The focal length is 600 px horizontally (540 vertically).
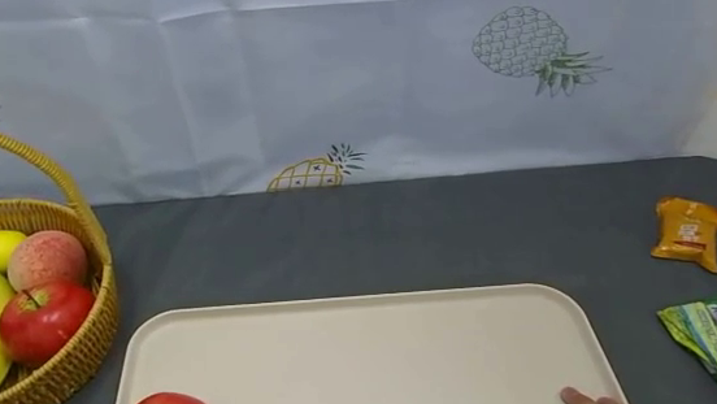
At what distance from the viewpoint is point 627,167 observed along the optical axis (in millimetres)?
787

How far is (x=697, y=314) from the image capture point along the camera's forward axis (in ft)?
1.907

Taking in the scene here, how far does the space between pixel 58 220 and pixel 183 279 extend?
146mm

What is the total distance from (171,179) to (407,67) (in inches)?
12.07

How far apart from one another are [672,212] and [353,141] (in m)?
0.361

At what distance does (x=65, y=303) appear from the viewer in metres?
0.513

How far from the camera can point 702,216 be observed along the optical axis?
2.214 ft

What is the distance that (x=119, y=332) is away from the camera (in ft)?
1.875

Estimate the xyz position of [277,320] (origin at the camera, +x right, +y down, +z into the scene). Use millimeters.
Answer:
(-77, 124, 568)

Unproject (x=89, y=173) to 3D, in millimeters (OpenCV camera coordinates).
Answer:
(-302, -35, 650)

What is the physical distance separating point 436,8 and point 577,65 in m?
0.181

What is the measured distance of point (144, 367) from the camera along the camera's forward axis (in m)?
0.539

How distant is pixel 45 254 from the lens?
553 millimetres

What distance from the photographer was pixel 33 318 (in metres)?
0.496

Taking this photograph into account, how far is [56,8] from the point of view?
0.486 meters

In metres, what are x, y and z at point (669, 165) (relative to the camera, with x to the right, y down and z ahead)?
(0.393, -0.052, 0.784)
